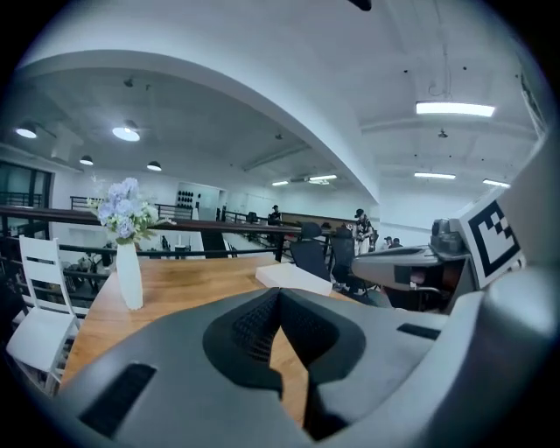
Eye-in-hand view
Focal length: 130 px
- Give the depth of the spot at <258, 210> relative to the camera. Answer in feet. Digits only.
= 19
- Which is closer to where the photo was taken from, the spot at <223, 227> or the spot at <178, 268>?
= spot at <178, 268>
- Estimate how far from the lens the spot at <388, 226> is. Answer in feet. Digits only.
= 13
